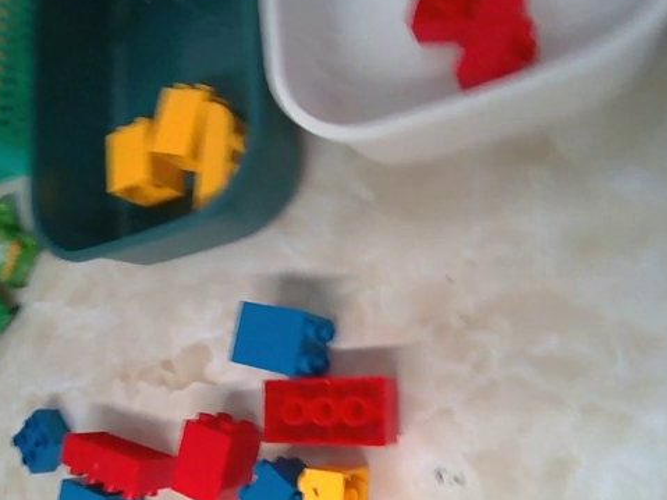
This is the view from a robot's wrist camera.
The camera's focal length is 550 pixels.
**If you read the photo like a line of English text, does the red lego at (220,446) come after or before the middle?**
Before.

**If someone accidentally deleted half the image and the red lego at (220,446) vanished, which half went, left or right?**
Left.

